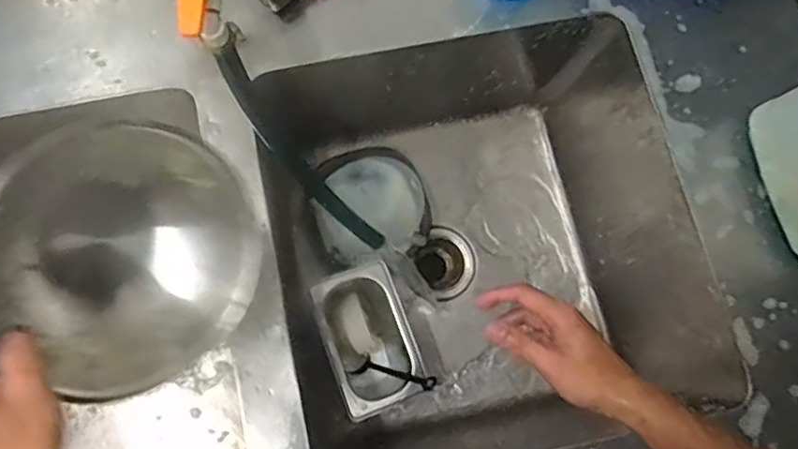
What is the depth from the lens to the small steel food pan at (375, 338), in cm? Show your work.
Edges: (345, 271), (392, 406)
True size across the line of sight ≈ 19.6 cm
Apparent size = √((392 − 345)² + (406 − 271)²) = 143 px
Focal length ≈ 610 px
Depth = focal length × true size / apparent size = 610 × 19.6 / 143 = 83.6 cm
